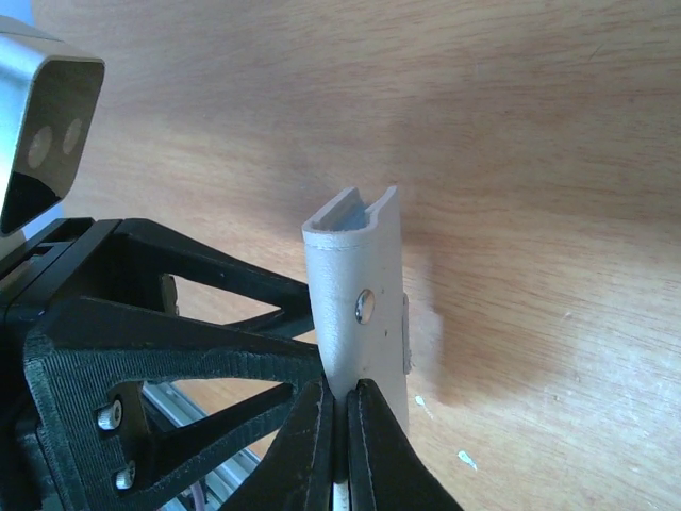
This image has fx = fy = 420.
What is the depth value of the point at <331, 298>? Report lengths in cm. 8.0
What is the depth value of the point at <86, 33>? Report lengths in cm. 37.1
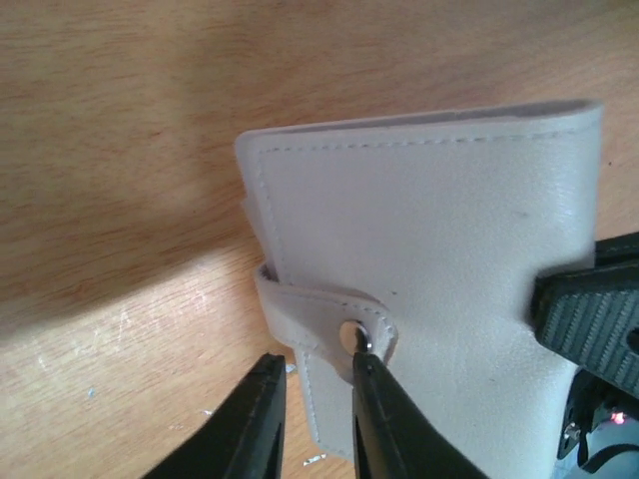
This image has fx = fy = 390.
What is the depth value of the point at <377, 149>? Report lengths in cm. 7.6
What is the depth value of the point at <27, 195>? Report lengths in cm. 9.3
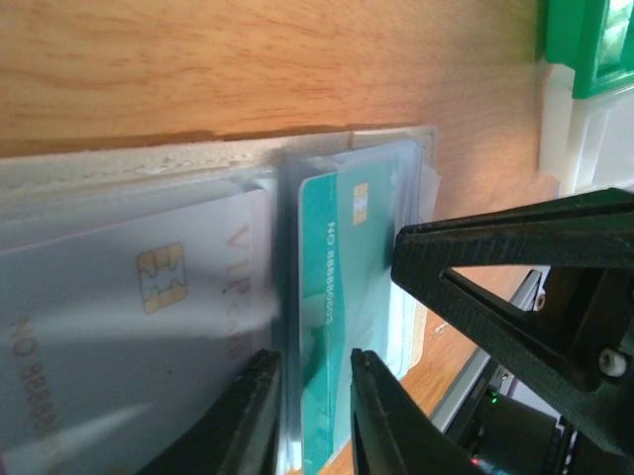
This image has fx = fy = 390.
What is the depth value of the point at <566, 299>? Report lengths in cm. 12.9
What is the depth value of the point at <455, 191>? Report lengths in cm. 19.1
